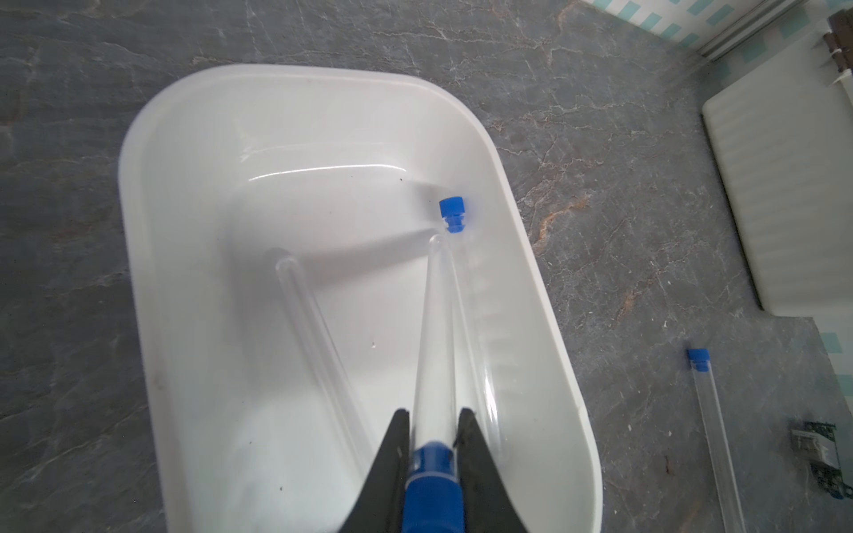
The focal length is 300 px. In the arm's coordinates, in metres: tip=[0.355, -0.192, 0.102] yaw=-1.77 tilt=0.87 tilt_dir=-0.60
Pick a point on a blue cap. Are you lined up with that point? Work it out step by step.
Blue cap: pixel (451, 206)
Spot straight below the gripper: (367, 399)
Error right in the picture ≈ 0.042 m
Error up in the picture ≈ 0.110 m
Picture right, in the arm's axes = (cos(yaw), sin(yaw)) = (cos(-1.77), sin(-1.77)) = (-0.198, -0.980)
Picture up, in the arm's axes = (-sin(yaw), cos(yaw)) = (0.980, -0.198)
Move = error right * picture right + error up * picture up = 0.042 * (-0.198, -0.980) + 0.110 * (0.980, -0.198) = (0.099, -0.063) m
Goal = tip + move = (0.355, -0.192) + (0.099, -0.063) = (0.454, -0.255) m
Distance to move = sqrt(0.099^2 + (-0.063)^2) = 0.117 m
Lined up (within 0.02 m)? 0.117 >= 0.02, so no
